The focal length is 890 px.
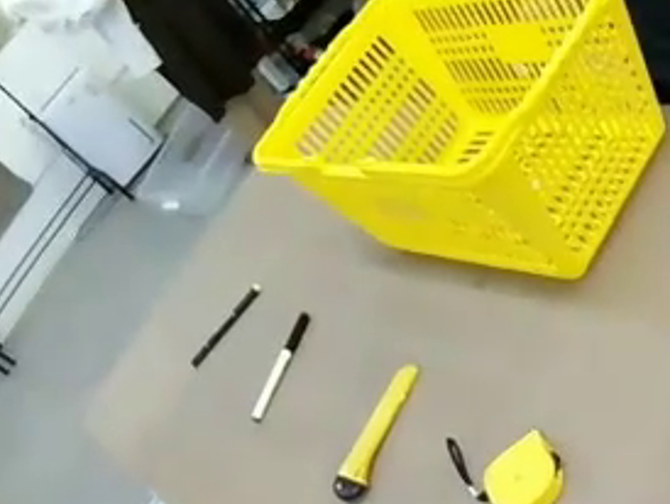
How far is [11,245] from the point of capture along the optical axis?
14.836 feet

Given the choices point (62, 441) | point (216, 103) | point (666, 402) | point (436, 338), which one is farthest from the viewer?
point (62, 441)

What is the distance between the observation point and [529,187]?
0.670m

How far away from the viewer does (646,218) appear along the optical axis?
0.754 m

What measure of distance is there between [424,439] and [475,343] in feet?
0.330

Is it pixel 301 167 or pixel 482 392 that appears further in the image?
pixel 301 167

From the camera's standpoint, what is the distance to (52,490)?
10.458 feet

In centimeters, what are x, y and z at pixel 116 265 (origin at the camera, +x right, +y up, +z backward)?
(-101.8, -5.2, -403.4)

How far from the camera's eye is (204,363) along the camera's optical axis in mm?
1112

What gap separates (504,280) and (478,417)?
0.148 m

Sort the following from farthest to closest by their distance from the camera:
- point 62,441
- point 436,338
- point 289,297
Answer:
point 62,441
point 289,297
point 436,338

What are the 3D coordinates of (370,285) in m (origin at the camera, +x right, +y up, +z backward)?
(0.038, -0.036, -0.972)

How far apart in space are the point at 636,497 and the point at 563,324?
192 mm

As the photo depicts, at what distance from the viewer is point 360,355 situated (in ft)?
2.967

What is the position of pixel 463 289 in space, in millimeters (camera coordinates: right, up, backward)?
(125, -37, -863)

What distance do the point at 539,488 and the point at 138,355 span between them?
2.479ft

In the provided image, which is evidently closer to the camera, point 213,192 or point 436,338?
point 436,338

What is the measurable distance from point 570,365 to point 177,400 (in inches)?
22.17

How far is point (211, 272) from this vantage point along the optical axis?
4.112ft

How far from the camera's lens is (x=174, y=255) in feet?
11.933

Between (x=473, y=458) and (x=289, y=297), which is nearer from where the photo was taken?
(x=473, y=458)

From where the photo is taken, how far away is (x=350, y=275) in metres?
1.011

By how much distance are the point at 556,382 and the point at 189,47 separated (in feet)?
6.626
